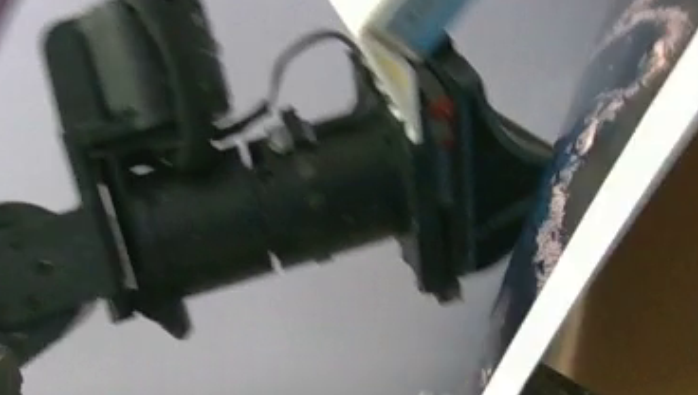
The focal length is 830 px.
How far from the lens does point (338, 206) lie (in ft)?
1.072

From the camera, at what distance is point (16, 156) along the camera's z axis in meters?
0.482

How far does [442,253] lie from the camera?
1.108 feet

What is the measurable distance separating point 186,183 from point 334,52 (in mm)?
181

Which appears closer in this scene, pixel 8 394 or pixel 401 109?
pixel 8 394

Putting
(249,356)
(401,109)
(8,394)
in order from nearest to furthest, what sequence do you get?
(8,394)
(401,109)
(249,356)

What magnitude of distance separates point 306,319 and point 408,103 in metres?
0.277

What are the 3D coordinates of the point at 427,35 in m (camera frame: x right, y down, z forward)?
(0.026, -0.055, 0.293)

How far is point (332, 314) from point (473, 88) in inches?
10.65

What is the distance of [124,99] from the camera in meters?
0.311

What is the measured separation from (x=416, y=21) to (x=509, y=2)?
0.670ft

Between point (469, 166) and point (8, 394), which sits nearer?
point (8, 394)

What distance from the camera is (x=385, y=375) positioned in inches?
22.80

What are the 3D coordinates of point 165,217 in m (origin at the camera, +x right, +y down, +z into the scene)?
(-0.072, 0.008, 0.319)

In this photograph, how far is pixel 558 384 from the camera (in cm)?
12.0

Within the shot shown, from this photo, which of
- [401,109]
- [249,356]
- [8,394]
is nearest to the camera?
[8,394]

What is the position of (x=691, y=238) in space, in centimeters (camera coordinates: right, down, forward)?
(12.4, 1.6, 31.7)

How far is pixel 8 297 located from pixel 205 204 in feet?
0.275

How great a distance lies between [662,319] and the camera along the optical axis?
32.3 centimetres

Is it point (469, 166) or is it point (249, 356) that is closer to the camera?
point (469, 166)

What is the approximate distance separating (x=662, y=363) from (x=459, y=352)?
10.38 inches

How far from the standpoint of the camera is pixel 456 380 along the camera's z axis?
0.584 metres

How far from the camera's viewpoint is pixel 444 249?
33.9cm
